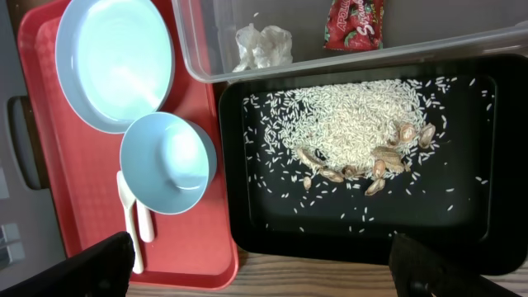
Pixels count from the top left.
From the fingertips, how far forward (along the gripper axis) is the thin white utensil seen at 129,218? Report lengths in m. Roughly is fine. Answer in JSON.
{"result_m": 0.24}

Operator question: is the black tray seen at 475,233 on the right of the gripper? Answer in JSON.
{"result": true}

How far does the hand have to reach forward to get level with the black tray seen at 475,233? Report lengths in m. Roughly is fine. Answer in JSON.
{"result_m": 0.13}

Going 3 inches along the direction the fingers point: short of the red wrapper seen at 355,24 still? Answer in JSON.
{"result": true}

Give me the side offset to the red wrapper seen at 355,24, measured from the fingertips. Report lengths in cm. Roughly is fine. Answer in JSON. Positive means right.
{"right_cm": 9}

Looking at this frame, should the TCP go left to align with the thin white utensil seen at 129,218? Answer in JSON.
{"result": true}

